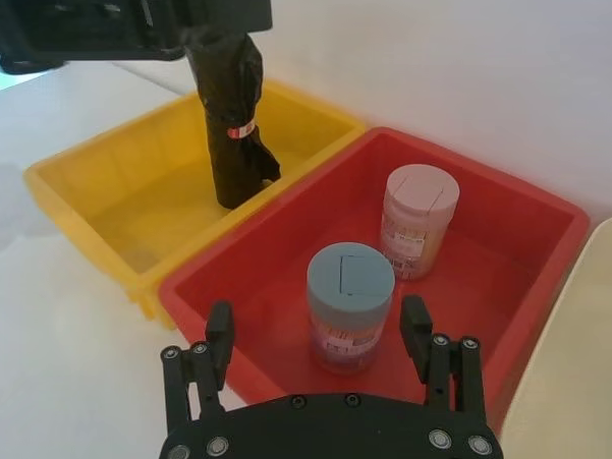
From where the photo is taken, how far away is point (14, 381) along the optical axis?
275mm

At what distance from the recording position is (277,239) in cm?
30.0

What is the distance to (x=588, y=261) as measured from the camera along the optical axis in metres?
0.28

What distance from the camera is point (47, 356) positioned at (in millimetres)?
287

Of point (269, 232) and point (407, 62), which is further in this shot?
point (407, 62)

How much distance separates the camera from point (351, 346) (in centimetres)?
23.6

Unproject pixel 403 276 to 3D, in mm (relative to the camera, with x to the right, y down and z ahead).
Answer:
(77, 37, 317)

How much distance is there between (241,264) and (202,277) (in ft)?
0.11

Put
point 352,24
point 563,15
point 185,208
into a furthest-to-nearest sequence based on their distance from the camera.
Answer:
point 185,208 > point 352,24 > point 563,15

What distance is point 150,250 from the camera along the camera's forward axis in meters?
0.35

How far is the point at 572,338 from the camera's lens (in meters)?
0.28

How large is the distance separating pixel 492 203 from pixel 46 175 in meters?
0.36

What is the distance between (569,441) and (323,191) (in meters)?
0.23

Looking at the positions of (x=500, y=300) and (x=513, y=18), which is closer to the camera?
(x=513, y=18)

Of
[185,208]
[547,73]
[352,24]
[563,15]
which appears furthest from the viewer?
[185,208]

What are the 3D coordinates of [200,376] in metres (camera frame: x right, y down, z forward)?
(-0.037, 0.051, 0.138)

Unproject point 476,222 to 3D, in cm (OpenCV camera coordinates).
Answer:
(14.1, -0.6, 33.3)

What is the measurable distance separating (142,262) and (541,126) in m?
0.33

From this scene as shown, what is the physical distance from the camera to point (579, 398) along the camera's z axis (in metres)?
0.26

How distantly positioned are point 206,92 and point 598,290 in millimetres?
327

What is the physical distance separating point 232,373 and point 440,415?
0.412 ft

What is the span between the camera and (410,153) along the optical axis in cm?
34.1

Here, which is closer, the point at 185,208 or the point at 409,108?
the point at 409,108
